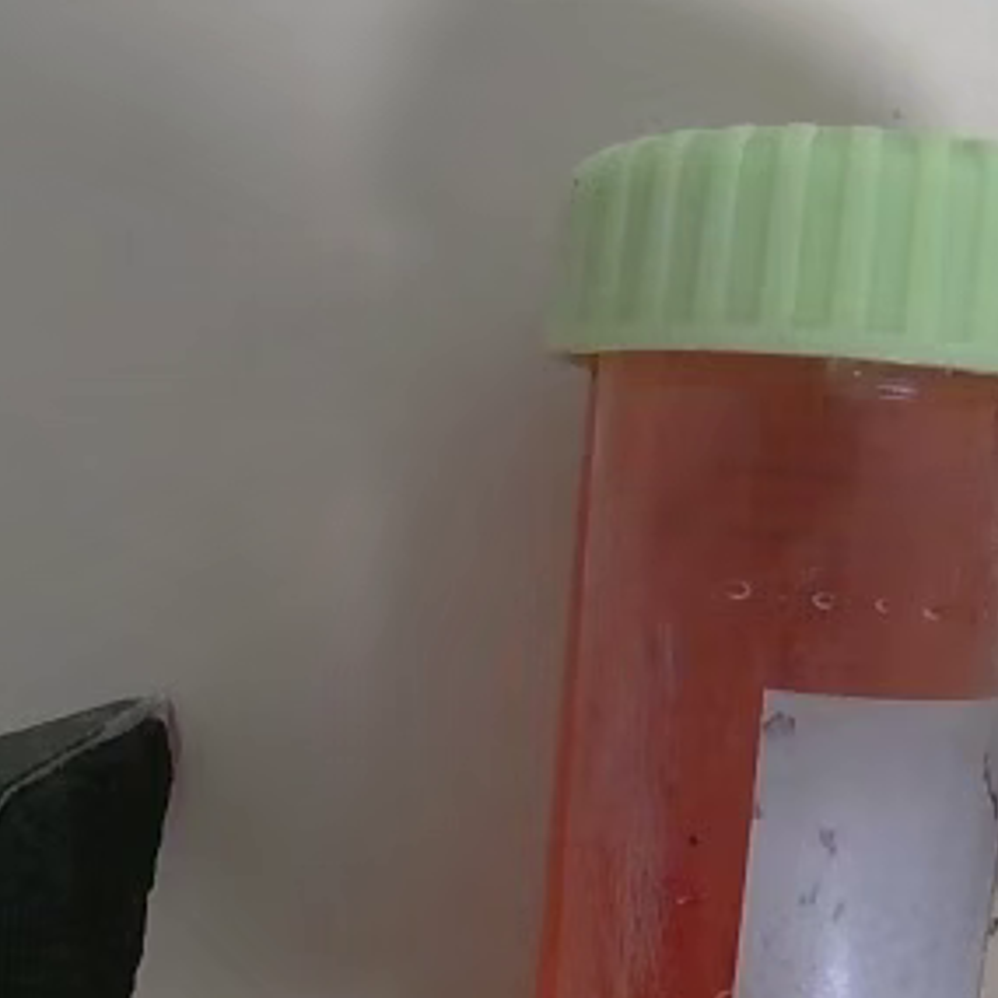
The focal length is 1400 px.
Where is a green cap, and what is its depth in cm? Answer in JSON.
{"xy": [761, 239], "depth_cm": 7.6}
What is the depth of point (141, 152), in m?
0.097
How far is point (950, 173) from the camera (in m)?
0.075
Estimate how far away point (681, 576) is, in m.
0.083
